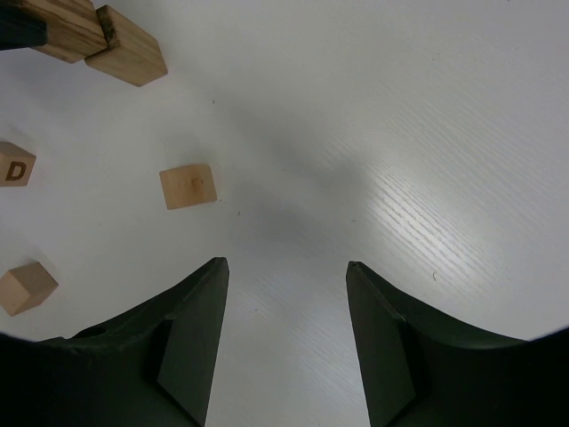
If the lettered wooden cube at (x=16, y=162) slid sideways at a constant speed, which way, right or left, would get it out of the photo later?
=> right
I want a half-size crop that includes the lettered wooden cube at (x=16, y=162). Which half do I discard, left or right?
=> right
If the gripper ignored the item closer to the image's bottom edge, which of the long streaked wood block at (x=76, y=37) or the lettered wooden cube at (x=16, y=162) would it pick?
=> the long streaked wood block
Dragging both straight at the camera, does the long streaked wood block at (x=76, y=37) reach it after the lettered wooden cube at (x=16, y=162)?
=> no
Would swinging the camera left bring the long streaked wood block at (x=76, y=37) closer to the middle of the image?
=> yes
With two side-by-side cameras at this spot, which would have the bigger pixel offset between views: the lettered wooden cube at (x=16, y=162) or the long streaked wood block at (x=76, y=37)?
=> the long streaked wood block
